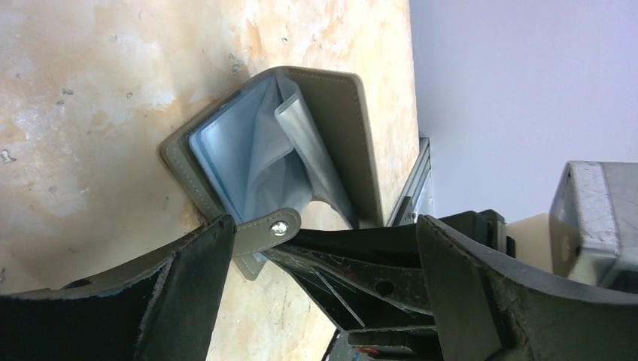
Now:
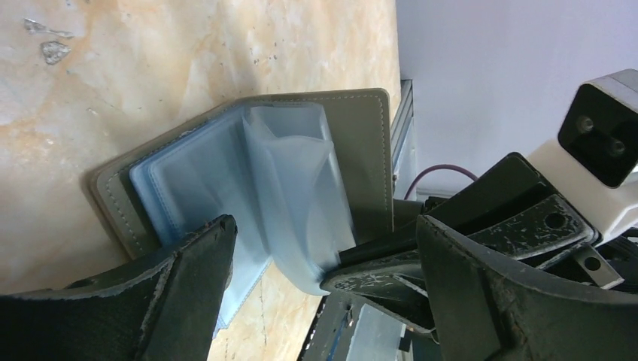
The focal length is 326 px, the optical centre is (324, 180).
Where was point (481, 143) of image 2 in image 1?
[493, 195]
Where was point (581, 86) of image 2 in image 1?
moved
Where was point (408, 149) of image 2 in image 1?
[426, 197]
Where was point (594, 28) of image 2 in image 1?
[581, 97]
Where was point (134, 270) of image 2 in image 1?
on the gripper
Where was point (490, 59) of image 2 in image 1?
[496, 120]
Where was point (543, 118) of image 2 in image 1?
[548, 172]
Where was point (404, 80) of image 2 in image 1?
[422, 138]
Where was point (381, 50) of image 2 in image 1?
[403, 107]
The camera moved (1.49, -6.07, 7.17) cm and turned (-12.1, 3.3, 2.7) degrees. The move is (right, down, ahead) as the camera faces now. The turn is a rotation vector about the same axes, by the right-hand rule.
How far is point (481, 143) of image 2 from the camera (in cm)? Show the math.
Match in image 1: (493, 195)
Lens distortion: small
Corrected for the turn = (493, 195) rotated by (12.1, -3.3, -2.7) degrees = (471, 119)
Disparity in y = 119 - 143 = -24 px
Pixels from centre = 119 - 180 = -61 px
Depth = (focal length * move down - pixels from centre * move ahead) / disparity = (326 * (-6.07) - (-61) * 7.17) / (-24) = (-1978.82 - (-437.37)) / (-24) = -1541.45 / (-24) = 64.2 cm
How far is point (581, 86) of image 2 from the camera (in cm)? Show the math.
Match in image 1: it moved, so can't triangulate
Depth ~ 15.4 cm
